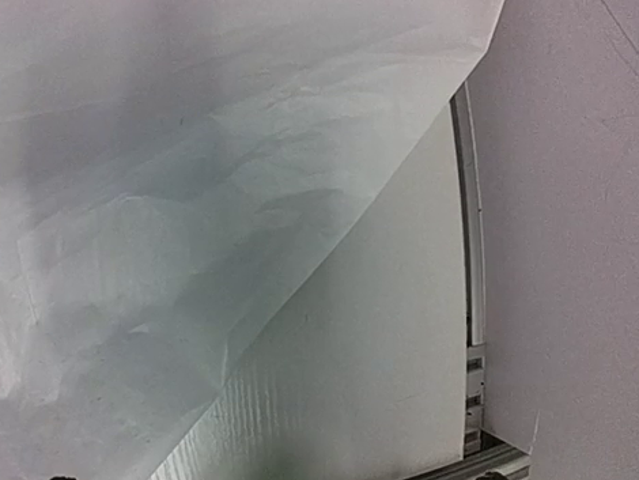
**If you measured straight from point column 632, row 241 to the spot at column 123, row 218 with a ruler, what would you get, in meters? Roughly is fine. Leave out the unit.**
0.27

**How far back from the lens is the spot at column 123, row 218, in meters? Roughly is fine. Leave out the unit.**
0.23

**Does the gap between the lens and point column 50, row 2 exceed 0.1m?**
yes

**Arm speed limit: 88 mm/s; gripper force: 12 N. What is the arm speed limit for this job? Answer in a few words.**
88 mm/s

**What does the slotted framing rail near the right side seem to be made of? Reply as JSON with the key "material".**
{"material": "metal"}

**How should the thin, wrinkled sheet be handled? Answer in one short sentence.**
Grip it gently near an edge and move it slowly so it doesn't tear or crease further.

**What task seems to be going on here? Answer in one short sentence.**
The robot seems to be handling a large, thin, crinkled sheet, though the exact task isn't clear.

